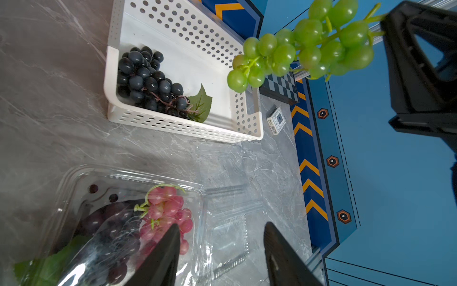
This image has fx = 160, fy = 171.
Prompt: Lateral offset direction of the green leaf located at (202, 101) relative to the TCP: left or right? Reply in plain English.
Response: Pretty sure it's left.

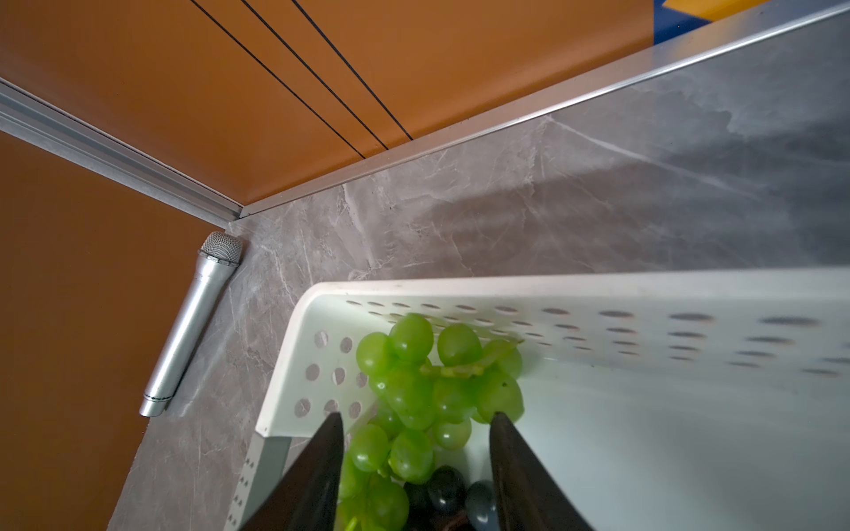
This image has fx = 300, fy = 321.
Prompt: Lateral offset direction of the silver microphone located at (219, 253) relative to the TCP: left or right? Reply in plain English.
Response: Pretty sure it's left.

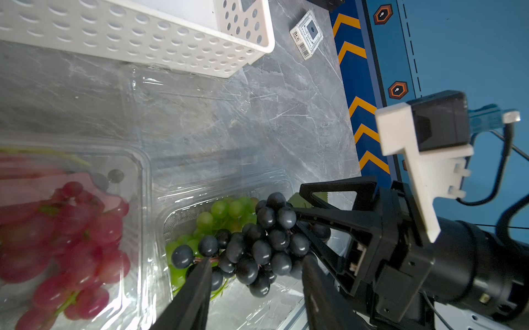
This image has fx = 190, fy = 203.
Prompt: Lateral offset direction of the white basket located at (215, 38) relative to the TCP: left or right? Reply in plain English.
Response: Pretty sure it's left.

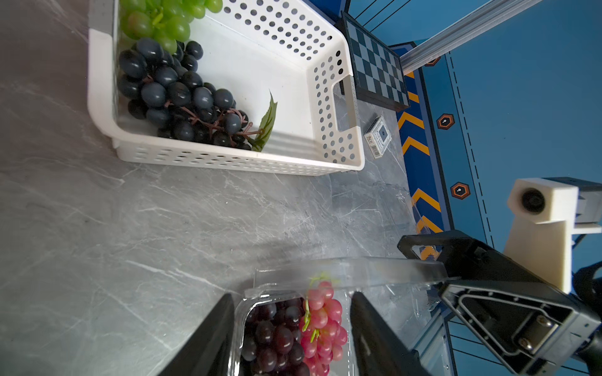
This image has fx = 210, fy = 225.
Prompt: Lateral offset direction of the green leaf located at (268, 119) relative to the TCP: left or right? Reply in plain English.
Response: Pretty sure it's left.

